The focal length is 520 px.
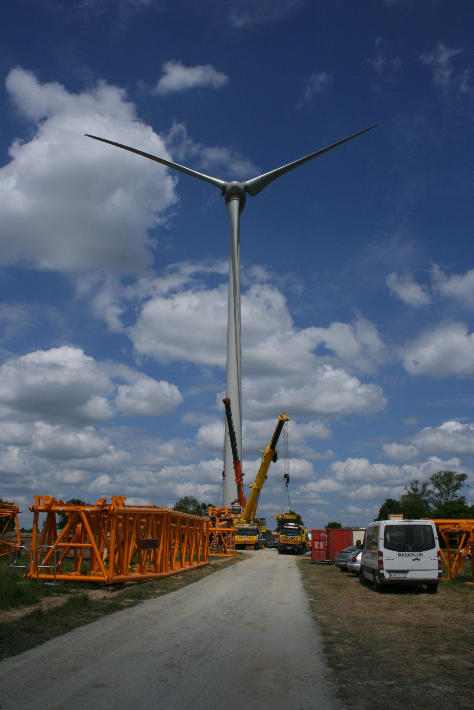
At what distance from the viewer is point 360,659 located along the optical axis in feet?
25.7

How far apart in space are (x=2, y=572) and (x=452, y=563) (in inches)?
996

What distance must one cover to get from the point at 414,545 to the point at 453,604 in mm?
2021

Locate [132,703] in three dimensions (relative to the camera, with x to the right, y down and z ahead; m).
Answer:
(-1.13, 3.76, 5.64)

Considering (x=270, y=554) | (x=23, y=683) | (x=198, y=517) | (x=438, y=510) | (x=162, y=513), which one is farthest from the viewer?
(x=438, y=510)

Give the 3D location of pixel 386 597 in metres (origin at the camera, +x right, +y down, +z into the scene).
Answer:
(4.33, 7.03, 15.12)

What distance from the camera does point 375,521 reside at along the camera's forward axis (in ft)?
57.3

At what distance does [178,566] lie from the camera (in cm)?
2181

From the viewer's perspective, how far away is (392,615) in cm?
1211

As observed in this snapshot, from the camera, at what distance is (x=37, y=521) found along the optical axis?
1520 centimetres

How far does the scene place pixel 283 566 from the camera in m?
27.6

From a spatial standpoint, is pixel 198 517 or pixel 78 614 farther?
pixel 198 517

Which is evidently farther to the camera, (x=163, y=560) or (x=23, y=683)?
(x=163, y=560)

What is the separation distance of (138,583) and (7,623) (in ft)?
24.1

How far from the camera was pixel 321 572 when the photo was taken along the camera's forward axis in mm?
24844

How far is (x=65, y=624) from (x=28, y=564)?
18.3 ft

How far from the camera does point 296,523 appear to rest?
43.7 metres

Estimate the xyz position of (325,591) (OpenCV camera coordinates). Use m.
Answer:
(2.82, 7.60, 16.75)

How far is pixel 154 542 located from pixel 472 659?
37.8 feet

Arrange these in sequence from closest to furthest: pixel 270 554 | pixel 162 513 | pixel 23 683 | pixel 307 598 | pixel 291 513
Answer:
pixel 23 683 < pixel 307 598 < pixel 162 513 < pixel 270 554 < pixel 291 513

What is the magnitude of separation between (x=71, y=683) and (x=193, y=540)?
18.2 meters

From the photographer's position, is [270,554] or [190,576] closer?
[190,576]

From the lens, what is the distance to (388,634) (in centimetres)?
980
